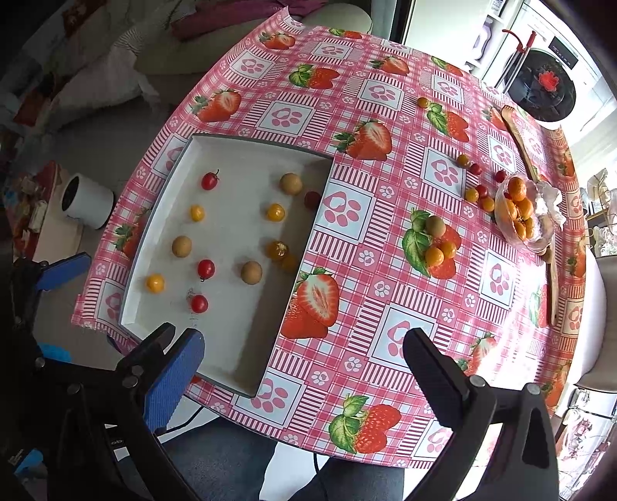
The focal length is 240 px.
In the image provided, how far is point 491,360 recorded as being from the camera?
0.774ft

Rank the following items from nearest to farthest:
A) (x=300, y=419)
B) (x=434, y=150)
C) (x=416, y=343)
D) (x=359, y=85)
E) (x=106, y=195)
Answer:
(x=416, y=343) < (x=300, y=419) < (x=434, y=150) < (x=359, y=85) < (x=106, y=195)

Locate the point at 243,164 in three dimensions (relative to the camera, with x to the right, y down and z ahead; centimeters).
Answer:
(-8.1, -13.5, 29.9)

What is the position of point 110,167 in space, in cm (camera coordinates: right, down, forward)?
(-116.3, -57.9, 99.3)

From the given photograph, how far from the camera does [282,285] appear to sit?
0.268 m

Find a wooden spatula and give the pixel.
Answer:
(520,143)

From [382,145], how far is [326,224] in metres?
0.151

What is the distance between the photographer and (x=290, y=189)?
269 mm

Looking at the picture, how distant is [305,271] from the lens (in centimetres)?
27.4

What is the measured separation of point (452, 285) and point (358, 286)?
5.01 inches

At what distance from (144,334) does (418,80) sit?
0.641 meters

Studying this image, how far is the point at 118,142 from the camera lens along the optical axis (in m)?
1.020

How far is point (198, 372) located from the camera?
0.761 feet

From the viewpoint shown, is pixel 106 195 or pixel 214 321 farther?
pixel 106 195

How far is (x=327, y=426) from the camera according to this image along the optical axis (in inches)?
9.41

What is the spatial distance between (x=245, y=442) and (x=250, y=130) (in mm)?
503

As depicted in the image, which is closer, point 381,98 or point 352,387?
point 352,387

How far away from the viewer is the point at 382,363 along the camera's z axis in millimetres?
250
